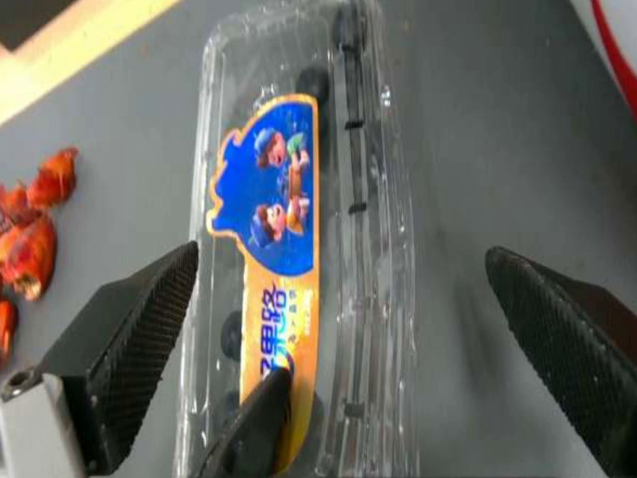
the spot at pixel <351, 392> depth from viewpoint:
155 millimeters.
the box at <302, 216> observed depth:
165 millimeters.
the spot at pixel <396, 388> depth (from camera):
150 millimeters.
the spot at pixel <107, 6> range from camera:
422 millimeters.
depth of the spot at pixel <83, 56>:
398 millimeters.
